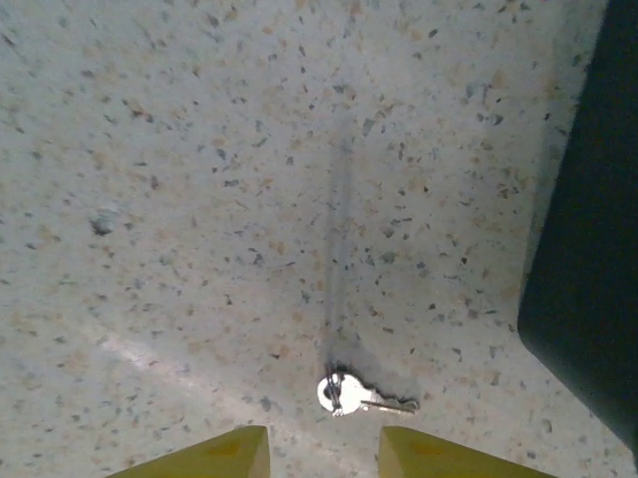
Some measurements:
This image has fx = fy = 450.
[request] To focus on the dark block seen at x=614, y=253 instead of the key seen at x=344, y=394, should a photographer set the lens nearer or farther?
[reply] Nearer.
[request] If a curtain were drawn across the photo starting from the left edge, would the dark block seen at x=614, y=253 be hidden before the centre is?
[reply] No.
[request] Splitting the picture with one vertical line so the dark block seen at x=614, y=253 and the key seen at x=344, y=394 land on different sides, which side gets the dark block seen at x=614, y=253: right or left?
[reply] Right.
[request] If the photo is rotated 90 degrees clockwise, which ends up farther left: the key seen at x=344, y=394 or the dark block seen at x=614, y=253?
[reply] The key.
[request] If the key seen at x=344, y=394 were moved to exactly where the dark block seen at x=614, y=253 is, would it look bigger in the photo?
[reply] Yes.
